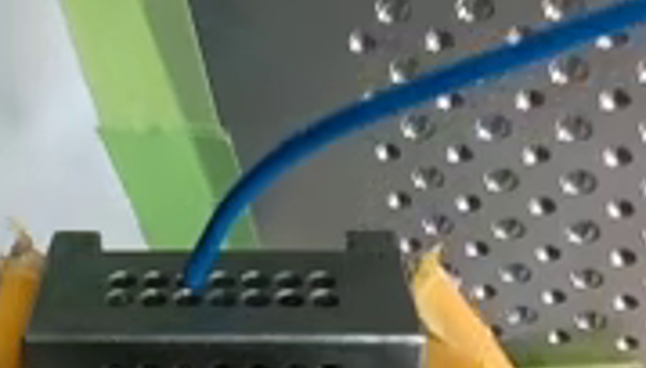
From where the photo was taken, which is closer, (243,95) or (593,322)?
(243,95)

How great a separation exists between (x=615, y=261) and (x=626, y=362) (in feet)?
0.159

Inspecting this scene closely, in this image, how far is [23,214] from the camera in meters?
0.378

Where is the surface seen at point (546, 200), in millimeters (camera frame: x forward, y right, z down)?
(314, 62, 4)

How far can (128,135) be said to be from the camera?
0.331 metres

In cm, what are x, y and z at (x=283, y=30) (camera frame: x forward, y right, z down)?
(28.6, -1.0, -4.1)

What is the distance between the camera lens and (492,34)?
272mm

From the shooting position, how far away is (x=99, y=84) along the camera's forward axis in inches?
12.51

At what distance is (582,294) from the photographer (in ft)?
1.102

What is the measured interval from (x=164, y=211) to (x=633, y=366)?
0.155 m

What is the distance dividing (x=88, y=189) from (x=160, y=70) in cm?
6.8

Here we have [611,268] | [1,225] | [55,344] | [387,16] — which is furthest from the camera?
[1,225]

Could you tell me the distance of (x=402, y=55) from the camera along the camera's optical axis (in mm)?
284

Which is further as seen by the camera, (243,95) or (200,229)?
(200,229)

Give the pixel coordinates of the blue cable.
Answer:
(517, 52)

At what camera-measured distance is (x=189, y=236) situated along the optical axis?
364 millimetres

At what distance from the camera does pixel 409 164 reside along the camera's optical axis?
312 millimetres

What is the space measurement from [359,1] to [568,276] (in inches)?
4.40
